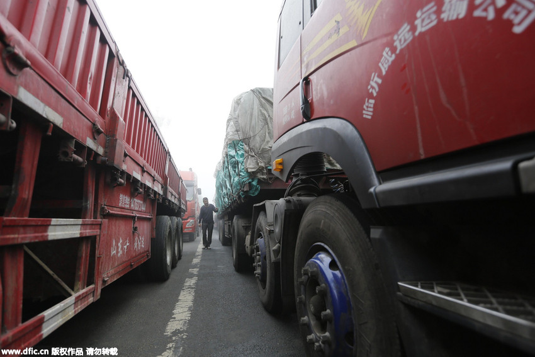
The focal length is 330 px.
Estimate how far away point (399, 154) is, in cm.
179.0
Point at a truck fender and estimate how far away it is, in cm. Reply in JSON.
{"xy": [283, 237], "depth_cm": 287.8}
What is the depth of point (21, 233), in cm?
199.7
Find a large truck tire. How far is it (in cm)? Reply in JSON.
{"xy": [267, 268], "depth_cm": 355.5}
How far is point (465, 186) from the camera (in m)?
1.495
